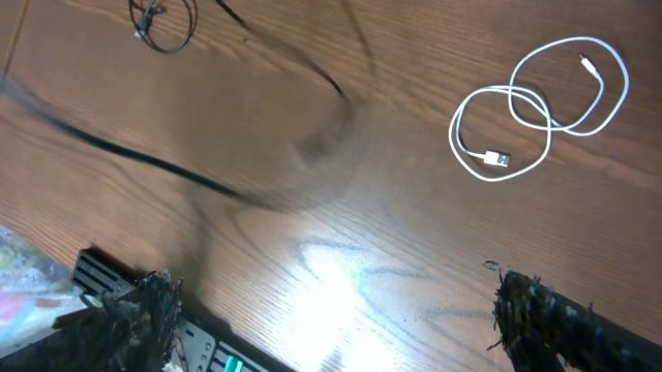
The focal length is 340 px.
Measured against the claw, the grey-white connector at pixel (494, 158) lies right.
Measured along the approach axis, the fingertips are short of the grey-white connector at pixel (494, 158) by 29.6 centimetres.
